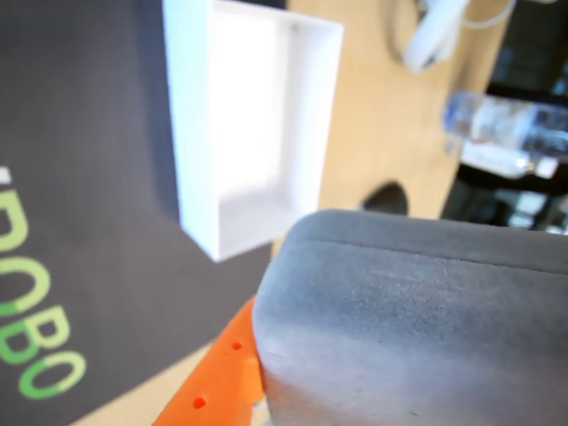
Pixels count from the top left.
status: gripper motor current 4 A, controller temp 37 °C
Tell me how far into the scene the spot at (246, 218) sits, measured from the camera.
289 millimetres.
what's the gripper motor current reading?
The gripper motor current is 4 A.
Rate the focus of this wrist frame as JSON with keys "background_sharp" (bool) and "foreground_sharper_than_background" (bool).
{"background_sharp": false, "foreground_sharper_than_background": true}
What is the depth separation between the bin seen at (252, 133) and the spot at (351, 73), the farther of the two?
45 millimetres.
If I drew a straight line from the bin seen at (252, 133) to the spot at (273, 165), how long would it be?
55 millimetres.
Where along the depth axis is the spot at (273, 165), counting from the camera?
317 millimetres.
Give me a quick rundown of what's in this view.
A grey rounded object fills the lower right, next to an orange part with small holes at the bottom. Behind it, an open white box sits partly on a dark mat with green and white lettering, on a light wood table. A clear bottle, a white item with a cable and a small dark object are blurred in the background.
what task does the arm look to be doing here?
It looks like it's holding a grey object near an open white box, probably to put it in.
